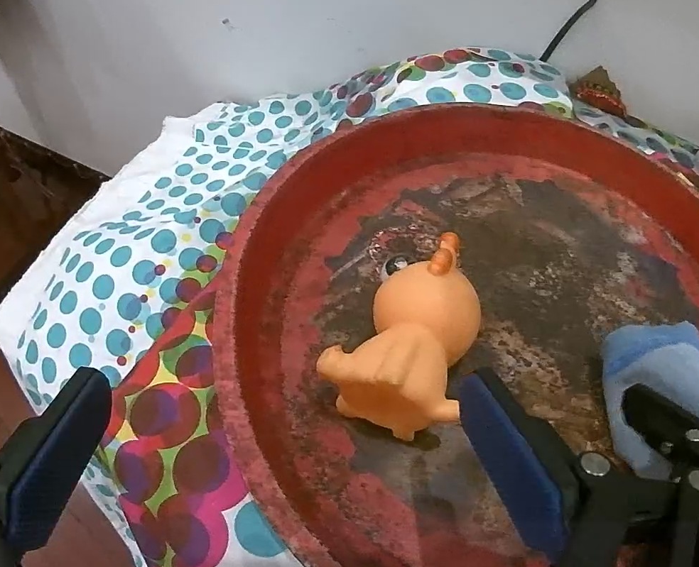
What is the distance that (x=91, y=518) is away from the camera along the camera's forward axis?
2.331 ft

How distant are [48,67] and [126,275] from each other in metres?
0.965

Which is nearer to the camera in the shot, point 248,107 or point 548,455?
point 548,455

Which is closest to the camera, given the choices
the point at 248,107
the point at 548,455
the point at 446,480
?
the point at 548,455

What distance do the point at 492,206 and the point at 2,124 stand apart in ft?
6.637

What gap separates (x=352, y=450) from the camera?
17.6 centimetres

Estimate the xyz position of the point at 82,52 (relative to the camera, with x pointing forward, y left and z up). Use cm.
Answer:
(75.3, 59.2, 52.1)

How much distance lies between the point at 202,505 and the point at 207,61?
0.668m

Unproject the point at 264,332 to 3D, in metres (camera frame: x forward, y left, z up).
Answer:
(0.209, 0.041, -0.024)

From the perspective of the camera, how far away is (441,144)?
0.299 metres

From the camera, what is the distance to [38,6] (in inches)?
27.32

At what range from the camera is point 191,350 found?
7.98 inches

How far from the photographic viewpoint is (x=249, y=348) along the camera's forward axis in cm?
19.2

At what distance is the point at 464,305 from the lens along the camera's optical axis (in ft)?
0.567

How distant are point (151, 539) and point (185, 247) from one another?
0.898 ft

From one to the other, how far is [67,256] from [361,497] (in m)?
0.402

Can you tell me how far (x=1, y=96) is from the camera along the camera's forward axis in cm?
117.4

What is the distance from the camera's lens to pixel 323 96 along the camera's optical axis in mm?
540

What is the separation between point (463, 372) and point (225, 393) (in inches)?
4.33

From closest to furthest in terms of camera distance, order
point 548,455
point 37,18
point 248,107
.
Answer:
1. point 548,455
2. point 248,107
3. point 37,18

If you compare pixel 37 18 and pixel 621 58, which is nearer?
pixel 621 58

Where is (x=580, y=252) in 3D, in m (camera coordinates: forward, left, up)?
(0.249, -0.147, 0.016)

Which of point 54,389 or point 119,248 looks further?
point 119,248
